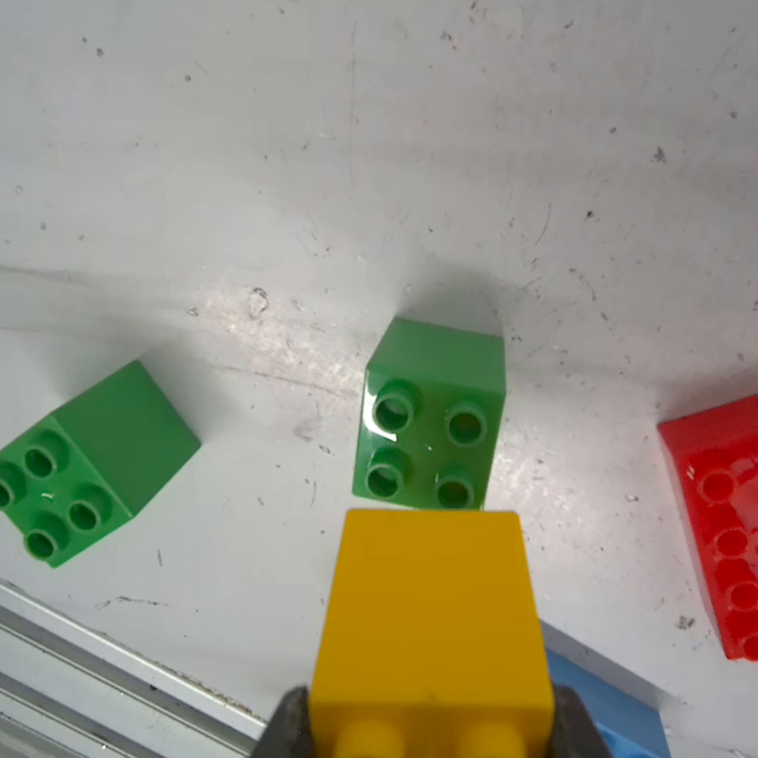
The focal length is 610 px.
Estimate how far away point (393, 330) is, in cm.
16.2
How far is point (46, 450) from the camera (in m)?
0.148
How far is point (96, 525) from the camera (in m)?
0.153
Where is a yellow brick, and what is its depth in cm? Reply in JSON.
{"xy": [433, 630], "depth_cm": 10.0}
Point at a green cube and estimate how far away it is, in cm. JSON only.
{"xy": [430, 413], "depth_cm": 13.7}
